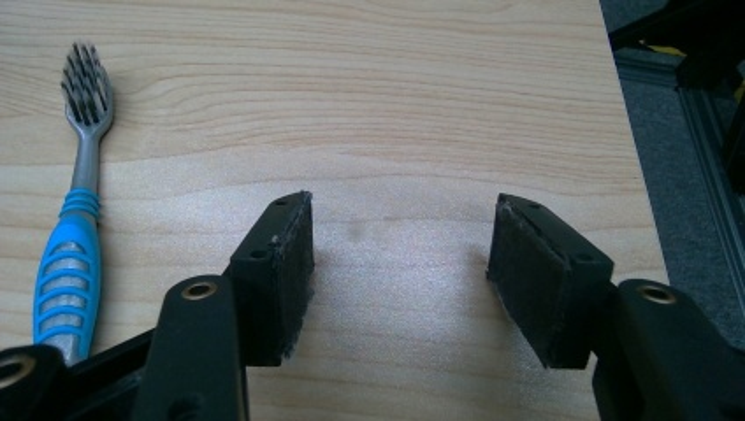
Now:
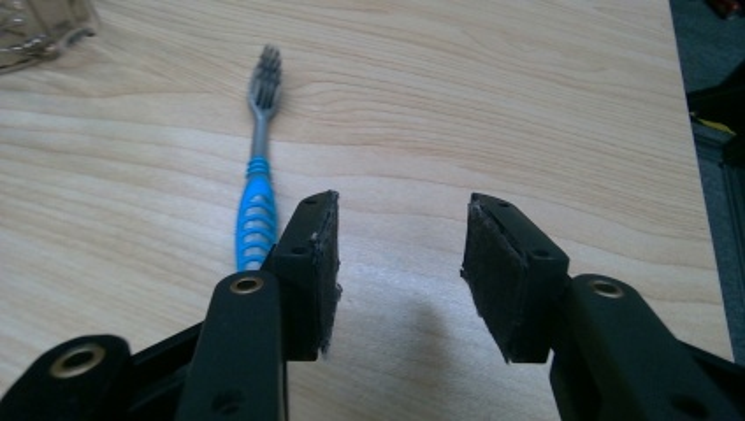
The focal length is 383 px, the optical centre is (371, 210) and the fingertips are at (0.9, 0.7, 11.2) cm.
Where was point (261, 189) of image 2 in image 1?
[70, 234]
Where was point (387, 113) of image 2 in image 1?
[251, 102]
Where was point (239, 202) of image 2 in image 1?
[42, 256]
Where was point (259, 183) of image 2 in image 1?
[69, 225]
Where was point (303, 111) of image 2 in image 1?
[146, 118]
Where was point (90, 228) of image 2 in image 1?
out of view
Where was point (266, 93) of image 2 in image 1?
[82, 105]
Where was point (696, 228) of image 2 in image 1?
[629, 179]
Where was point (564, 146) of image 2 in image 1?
[468, 105]
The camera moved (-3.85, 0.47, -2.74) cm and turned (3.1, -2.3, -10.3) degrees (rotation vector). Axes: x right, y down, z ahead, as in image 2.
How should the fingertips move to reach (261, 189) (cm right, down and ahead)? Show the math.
In image 1: (70, 234)
Lens distortion: small
Corrected for the turn = (70, 234) rotated by (-3.1, 2.3, 10.3) degrees = (92, 202)
Shift in x = 92 - 261 = -169 px
Pixels from centre = 92 - 371 = -279 px
Depth = (focal length · move right - pixels from centre · move ahead) / shift = (383 · (-3.85) - (-279) · (-2.74)) / (-169) = (-1474.55 - 764.46) / (-169) = -2239.01 / (-169) = 13.2 cm
Right of the camera = (x - centre x) · depth / focal length = (261 - 371) · 13.2 / 383 = -3.8 cm
Down from the camera = (y - centre y) · depth / focal length = (189 - 210) · 13.2 / 383 = -0.7 cm
Offset = (right, down, depth) - fingertips = (-3.8, -0.7, 13.2) - (0.9, 0.7, 11.2) = (-4.7, -1.4, 2.0) cm
Between the fingers? no
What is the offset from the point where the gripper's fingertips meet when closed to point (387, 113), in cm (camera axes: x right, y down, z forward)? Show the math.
In image 1: (251, 102)
Lens distortion: small
Corrected for the turn = (251, 102) rotated by (-3.1, 2.3, 10.3) degrees = (288, 107)
Shift in x = 288 - 387 = -99 px
Pixels from centre = 288 - 371 = -83 px
Depth = (focal length · move right - pixels from centre · move ahead) / shift = (383 · (-3.85) - (-83) · (-2.74)) / (-99) = (-1474.55 - 227.42) / (-99) = -1701.97 / (-99) = 17.2 cm
Right of the camera = (x - centre x) · depth / focal length = (387 - 371) · 17.2 / 383 = 0.7 cm
Down from the camera = (y - centre y) · depth / focal length = (113 - 210) · 17.2 / 383 = -4.4 cm
Offset = (right, down, depth) - fingertips = (0.7, -4.4, 17.2) - (0.9, 0.7, 11.2) = (-0.2, -5.1, 6.0) cm
Between the fingers? no
